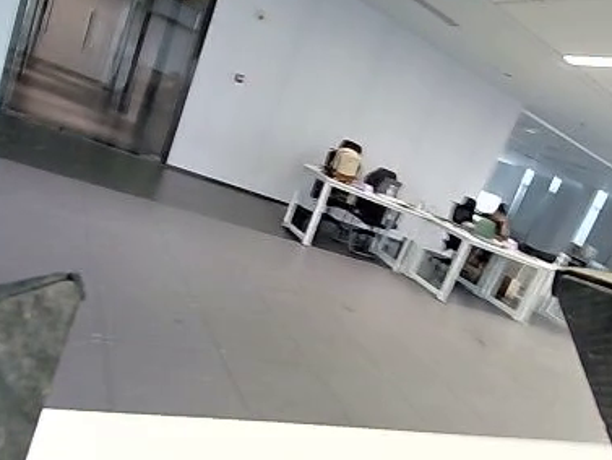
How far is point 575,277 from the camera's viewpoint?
0.084 metres

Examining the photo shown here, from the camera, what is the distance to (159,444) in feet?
1.484

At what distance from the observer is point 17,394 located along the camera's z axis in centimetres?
7.6

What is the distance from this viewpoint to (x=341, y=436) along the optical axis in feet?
1.877

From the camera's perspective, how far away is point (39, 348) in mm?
83

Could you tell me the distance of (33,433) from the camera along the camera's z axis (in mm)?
80
